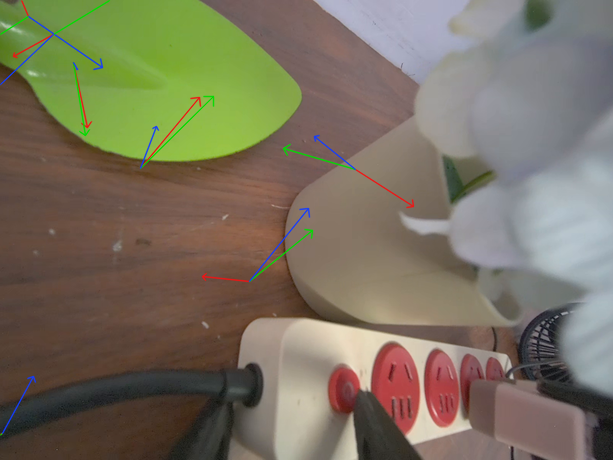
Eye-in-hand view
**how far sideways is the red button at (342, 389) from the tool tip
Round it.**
Right by 2 centimeters

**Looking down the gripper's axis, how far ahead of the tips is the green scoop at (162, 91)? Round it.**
~6 centimeters

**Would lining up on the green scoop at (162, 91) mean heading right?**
No

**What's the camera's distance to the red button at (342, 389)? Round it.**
~9 centimeters

